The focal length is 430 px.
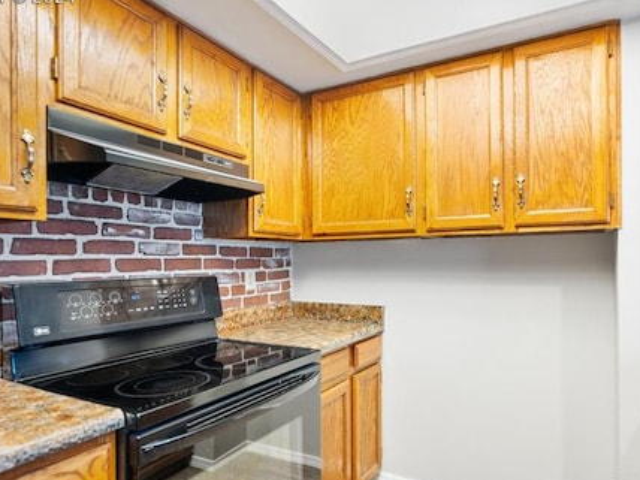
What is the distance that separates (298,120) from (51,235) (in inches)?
51.0

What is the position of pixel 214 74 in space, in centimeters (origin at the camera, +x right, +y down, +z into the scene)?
(-42, -68, 191)

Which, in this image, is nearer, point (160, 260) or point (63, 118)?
point (63, 118)

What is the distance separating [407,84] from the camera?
211 cm

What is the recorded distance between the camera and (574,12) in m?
1.57

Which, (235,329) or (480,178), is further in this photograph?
(235,329)

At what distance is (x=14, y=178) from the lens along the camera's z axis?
125cm

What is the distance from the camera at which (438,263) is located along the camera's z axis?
225 cm

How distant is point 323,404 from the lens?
1.83m

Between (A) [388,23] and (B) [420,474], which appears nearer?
(A) [388,23]

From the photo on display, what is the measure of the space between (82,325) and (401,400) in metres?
1.59

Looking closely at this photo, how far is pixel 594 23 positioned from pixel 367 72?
99 cm

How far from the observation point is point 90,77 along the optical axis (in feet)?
4.83

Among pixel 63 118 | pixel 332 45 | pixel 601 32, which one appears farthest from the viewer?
pixel 332 45

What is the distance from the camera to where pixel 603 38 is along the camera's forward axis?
1616 millimetres

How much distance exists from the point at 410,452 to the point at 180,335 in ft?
4.58

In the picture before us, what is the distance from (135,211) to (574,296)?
1.98 metres

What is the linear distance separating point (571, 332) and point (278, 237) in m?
1.50

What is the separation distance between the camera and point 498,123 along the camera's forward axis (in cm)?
184

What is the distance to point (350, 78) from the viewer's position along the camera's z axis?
2.24m

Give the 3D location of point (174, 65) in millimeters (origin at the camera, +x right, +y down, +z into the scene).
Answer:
(-534, -651, 1748)

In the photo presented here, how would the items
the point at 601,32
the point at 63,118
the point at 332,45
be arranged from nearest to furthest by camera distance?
the point at 63,118 < the point at 601,32 < the point at 332,45

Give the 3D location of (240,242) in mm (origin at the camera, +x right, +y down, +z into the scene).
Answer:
(-412, 23, 2366)
